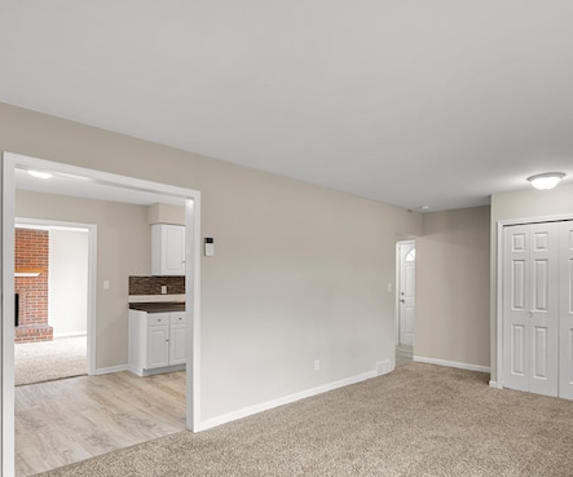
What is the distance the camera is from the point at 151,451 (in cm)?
316

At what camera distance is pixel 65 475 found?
282 cm

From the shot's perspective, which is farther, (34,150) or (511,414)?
(511,414)

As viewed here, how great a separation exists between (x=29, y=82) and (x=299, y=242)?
2.80 metres

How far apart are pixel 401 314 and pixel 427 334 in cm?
185

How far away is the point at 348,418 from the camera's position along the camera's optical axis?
3.79 metres

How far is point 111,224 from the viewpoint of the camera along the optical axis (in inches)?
249

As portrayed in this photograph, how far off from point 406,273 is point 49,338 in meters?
7.68

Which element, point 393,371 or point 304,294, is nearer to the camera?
point 304,294

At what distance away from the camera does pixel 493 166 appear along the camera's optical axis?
3836 millimetres

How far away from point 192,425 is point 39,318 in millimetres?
7217

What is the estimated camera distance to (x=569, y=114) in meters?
2.65

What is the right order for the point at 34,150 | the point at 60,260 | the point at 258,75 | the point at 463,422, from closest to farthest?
the point at 258,75
the point at 34,150
the point at 463,422
the point at 60,260

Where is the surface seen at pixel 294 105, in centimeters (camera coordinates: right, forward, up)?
(7, 276, 86)

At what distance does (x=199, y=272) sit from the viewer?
12.2ft

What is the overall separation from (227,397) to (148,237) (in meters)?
3.60

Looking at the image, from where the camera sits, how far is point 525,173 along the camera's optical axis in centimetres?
406

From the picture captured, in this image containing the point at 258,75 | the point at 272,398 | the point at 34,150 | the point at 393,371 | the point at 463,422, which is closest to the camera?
the point at 258,75

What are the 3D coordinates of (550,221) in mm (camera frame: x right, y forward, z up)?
(3077, 4490, 193)

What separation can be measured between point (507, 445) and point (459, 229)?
12.1ft

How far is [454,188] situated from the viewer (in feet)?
15.7

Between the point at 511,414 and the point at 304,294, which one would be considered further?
the point at 304,294

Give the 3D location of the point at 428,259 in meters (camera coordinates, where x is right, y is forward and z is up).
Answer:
(2.34, 6.45, -0.35)
